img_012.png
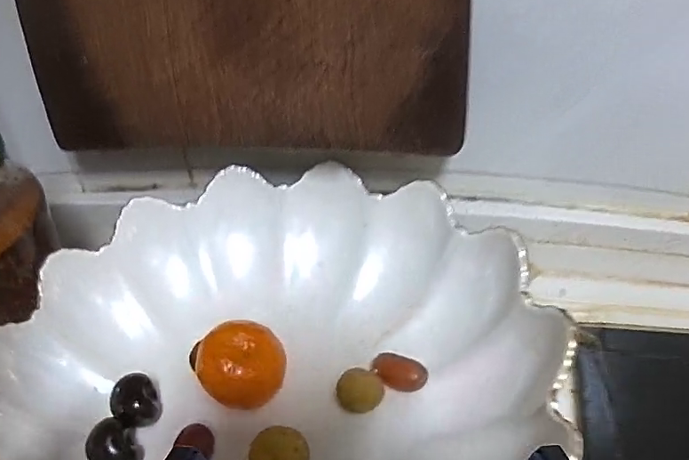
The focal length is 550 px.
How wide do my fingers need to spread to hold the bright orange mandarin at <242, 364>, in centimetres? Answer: 4.5 cm
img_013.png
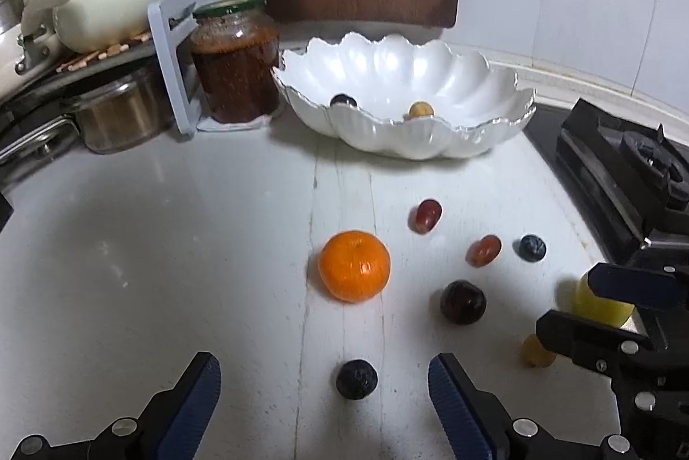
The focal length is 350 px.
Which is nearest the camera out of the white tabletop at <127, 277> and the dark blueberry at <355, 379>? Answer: the dark blueberry
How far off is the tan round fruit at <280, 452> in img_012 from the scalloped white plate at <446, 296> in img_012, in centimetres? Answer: 12.4 cm
